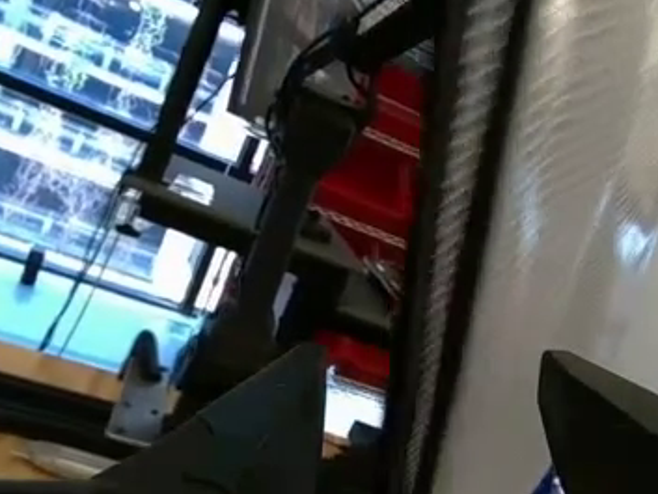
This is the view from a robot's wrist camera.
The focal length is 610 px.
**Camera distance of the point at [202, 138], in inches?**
114.4 in

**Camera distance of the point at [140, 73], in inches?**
113.6 in

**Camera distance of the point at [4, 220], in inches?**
112.9 in

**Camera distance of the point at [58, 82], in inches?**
110.9 in

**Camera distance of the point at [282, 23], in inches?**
40.9 in

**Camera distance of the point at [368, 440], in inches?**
28.9 in

